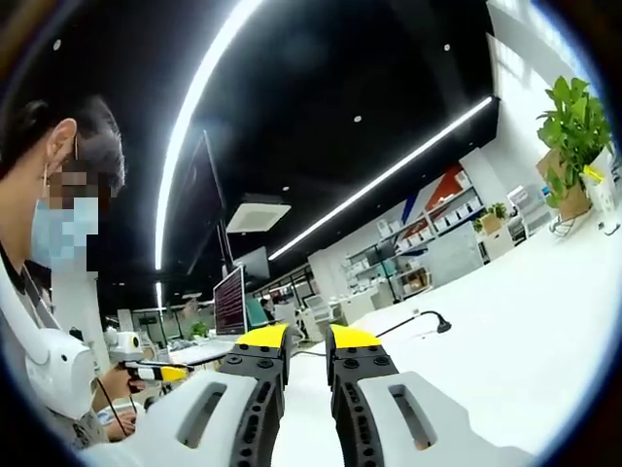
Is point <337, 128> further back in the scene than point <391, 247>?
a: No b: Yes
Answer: a
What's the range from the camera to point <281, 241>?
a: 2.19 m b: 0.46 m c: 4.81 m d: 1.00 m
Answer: c
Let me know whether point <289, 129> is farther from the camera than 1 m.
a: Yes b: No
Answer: a
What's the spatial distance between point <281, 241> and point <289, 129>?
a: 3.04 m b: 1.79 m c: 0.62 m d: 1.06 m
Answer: a
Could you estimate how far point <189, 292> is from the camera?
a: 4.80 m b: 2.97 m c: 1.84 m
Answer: a
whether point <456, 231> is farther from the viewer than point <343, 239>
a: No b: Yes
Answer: a
